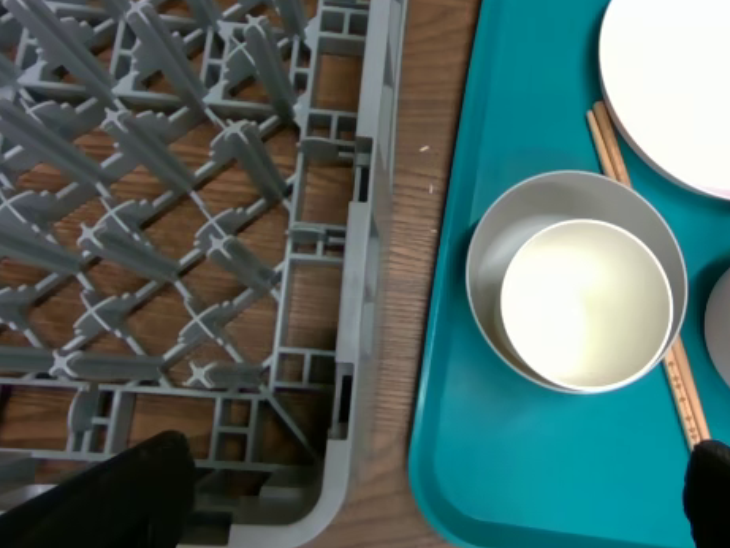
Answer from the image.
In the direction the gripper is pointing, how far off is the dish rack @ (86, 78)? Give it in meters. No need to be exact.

0.22 meters

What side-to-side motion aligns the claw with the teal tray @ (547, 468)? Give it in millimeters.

61 millimeters right

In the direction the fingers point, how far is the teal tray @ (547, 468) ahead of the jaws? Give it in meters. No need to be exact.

0.15 meters

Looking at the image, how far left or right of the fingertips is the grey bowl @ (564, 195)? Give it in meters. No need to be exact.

0.07 meters right

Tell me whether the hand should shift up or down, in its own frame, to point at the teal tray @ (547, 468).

Down

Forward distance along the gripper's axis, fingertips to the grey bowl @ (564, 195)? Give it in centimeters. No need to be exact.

21 centimeters

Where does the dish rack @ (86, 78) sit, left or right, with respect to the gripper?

Left

